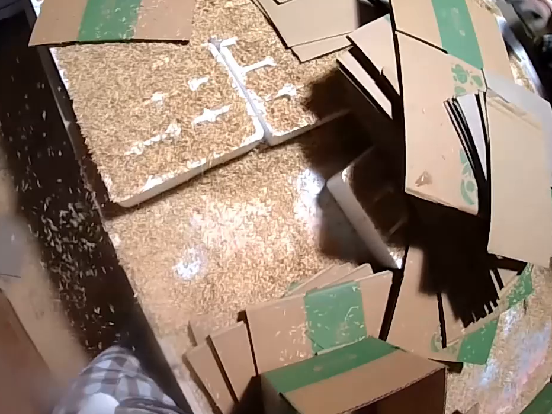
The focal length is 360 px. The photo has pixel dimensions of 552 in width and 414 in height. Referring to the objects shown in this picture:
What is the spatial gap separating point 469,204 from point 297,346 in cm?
32.5

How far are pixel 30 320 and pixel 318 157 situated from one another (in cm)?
118.2

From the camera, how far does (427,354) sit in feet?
1.818

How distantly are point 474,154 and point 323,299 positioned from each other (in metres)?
0.313

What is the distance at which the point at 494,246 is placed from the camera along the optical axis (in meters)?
0.432

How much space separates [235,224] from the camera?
576mm

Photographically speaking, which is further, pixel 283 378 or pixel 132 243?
pixel 132 243

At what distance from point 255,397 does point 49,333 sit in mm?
1033

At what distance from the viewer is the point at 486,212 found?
1.492 feet

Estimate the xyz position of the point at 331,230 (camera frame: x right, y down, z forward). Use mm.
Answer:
(96, 38, 616)

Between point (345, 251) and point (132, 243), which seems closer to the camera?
point (132, 243)

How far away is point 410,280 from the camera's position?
0.542m

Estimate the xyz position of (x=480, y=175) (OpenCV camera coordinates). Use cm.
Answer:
(29.6, -5.2, 46.2)

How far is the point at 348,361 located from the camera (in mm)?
463

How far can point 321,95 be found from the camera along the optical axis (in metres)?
0.561

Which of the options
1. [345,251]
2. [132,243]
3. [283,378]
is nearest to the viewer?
[283,378]

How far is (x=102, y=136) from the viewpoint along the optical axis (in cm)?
47.0

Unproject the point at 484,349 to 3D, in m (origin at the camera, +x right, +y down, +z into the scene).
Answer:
(0.422, 0.250, 0.584)

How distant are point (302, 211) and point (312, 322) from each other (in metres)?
0.181

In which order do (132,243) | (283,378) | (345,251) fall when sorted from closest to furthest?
(283,378), (132,243), (345,251)

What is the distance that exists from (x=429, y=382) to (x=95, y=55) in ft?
2.204

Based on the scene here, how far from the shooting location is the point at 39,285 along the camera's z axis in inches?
43.41
